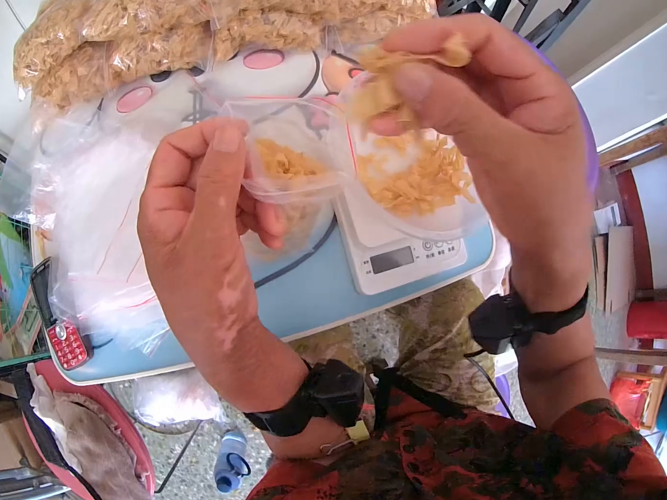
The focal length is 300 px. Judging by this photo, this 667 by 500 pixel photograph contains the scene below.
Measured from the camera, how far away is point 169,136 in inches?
5.49

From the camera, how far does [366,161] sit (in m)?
0.278

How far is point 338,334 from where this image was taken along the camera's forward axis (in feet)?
1.070

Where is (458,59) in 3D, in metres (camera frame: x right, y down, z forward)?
(0.051, -0.078, 0.095)

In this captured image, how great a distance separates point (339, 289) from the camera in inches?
12.07

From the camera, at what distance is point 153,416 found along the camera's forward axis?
600 millimetres

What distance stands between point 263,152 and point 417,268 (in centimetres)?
20.0

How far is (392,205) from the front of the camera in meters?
0.270

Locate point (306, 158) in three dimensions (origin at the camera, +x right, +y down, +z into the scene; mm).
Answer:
(-20, -68, 215)

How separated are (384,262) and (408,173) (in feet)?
0.299

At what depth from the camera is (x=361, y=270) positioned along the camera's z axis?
284mm

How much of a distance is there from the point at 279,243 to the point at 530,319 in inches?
7.42

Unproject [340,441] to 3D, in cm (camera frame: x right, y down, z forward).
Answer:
(0.6, 18.1, 23.6)

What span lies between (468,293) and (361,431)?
236 millimetres

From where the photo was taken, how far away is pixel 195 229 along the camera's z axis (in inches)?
4.94

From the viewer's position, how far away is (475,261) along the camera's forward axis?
325 millimetres
